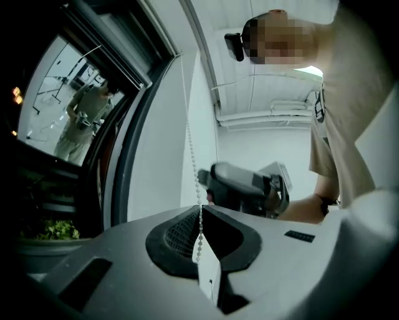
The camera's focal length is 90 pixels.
Question: From the camera's point of view, is the point at x=283, y=121 or the point at x=266, y=87 farther away?
A: the point at x=266, y=87
B: the point at x=283, y=121
Answer: B

Question: How far is the point at x=242, y=144 located from the point at x=289, y=155?
A: 0.39 m
B: 1.72 m
C: 0.64 m
D: 1.05 m
Answer: D

Question: Report the depth value at the point at x=225, y=130.
A: 3.14 m
B: 2.09 m
C: 1.39 m
Answer: B

Question: What depth would a depth sensor at the camera report for the point at x=242, y=144?
A: 1.89 m
B: 4.79 m
C: 3.01 m
Answer: A

Question: Could you tell me how far apart the point at x=265, y=129 and the point at x=266, y=87 really are?
A: 3.00 m
B: 0.91 m
C: 1.65 m
D: 5.43 m
Answer: B

Question: Could you tell me how far apart the point at x=225, y=130 and the point at x=283, y=121 really are?
A: 1.35 m
B: 0.93 m
Answer: A

